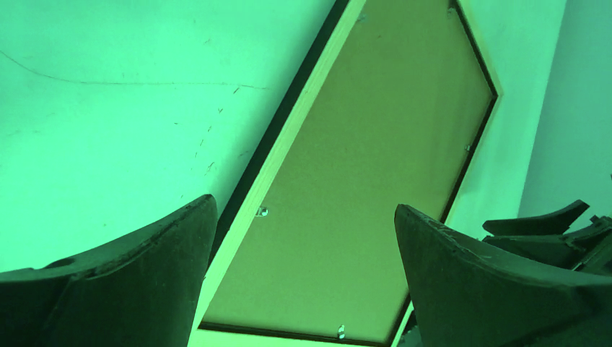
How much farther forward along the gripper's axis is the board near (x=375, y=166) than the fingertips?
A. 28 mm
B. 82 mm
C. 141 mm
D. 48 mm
C

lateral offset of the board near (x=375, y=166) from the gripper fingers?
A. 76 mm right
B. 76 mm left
A

